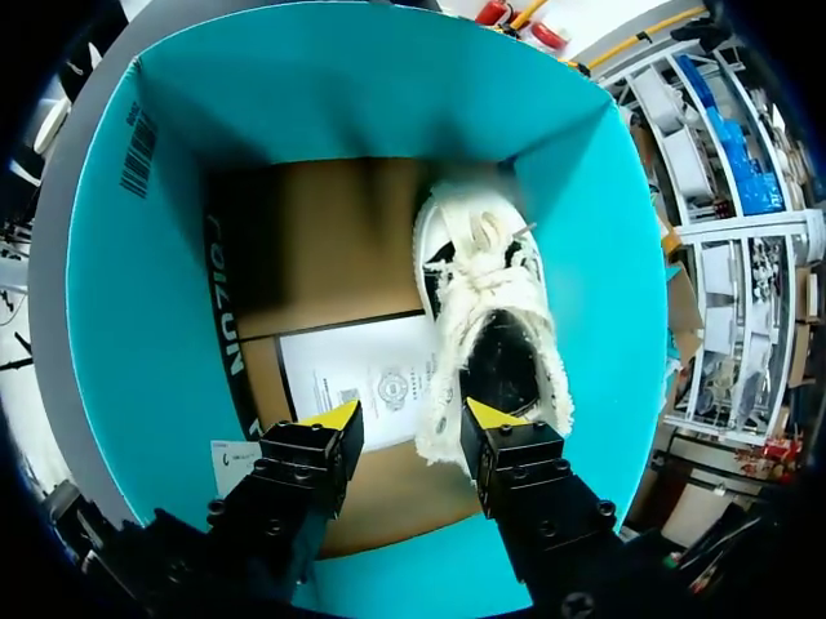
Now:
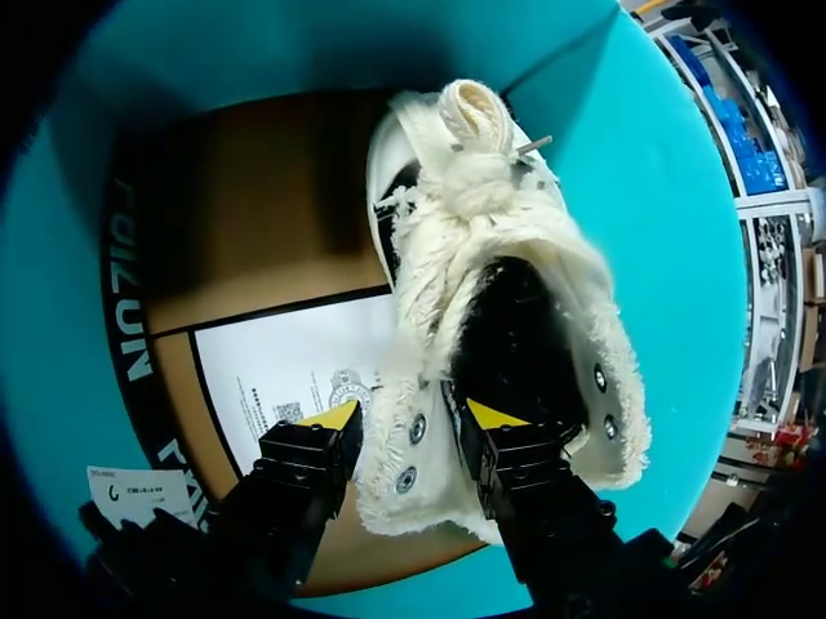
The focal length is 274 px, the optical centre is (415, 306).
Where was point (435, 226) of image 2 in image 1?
[463, 291]
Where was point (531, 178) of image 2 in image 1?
[517, 257]
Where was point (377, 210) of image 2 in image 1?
[425, 269]
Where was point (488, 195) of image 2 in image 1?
[492, 280]
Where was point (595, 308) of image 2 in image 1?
[541, 339]
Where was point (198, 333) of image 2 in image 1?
[282, 339]
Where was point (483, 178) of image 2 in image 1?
[489, 270]
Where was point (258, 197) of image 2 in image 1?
[330, 242]
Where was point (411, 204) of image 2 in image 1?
[449, 274]
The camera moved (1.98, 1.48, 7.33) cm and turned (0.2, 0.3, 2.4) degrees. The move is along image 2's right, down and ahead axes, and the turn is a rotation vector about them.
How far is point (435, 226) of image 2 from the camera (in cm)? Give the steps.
Same point in image 1: (463, 291)
Lens distortion: small
With the camera's turn undone = (463, 291) rotated by (-0.2, -0.3, -2.4) degrees = (461, 290)
Shift in y = 290 - 226 = 64 px
Pixels from centre = 290 - 306 = -16 px
Depth = (focal length · move down - pixels from centre · move ahead) / shift = (274 · 1.48 - (-16) · 7.33) / 64 = (405.52 - (-117.28)) / 64 = 522.8 / 64 = 8.2 cm
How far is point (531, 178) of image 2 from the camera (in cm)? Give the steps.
Same point in image 1: (517, 257)
Lens distortion: too large to triangulate
Depth by eye ≈ 8.7 cm
